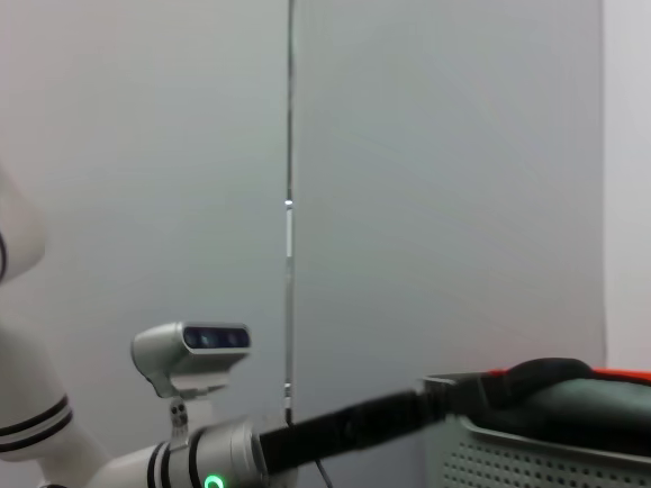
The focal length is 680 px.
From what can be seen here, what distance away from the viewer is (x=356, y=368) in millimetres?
747

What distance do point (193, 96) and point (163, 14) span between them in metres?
0.089

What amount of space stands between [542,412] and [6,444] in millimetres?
377

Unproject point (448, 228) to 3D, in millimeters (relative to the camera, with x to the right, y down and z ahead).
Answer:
(141, -17, 778)

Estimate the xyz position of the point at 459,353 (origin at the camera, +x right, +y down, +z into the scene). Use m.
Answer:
(0.153, 0.125, 0.774)

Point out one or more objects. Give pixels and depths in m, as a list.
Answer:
- towel (580,403): 0.503 m
- box (502,476): 0.531 m

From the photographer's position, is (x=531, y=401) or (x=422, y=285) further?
(x=422, y=285)

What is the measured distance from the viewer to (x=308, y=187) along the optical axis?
746 mm

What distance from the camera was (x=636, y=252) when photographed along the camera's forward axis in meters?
0.789

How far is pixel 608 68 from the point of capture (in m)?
0.835

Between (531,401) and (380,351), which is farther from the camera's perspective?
(380,351)

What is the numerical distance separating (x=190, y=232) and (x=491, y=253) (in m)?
0.344

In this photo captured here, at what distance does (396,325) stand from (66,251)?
0.355m

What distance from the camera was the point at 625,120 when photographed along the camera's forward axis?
81.0 cm

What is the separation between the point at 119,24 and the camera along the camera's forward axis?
2.341ft

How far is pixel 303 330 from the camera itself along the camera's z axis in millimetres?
740

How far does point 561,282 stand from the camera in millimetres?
813
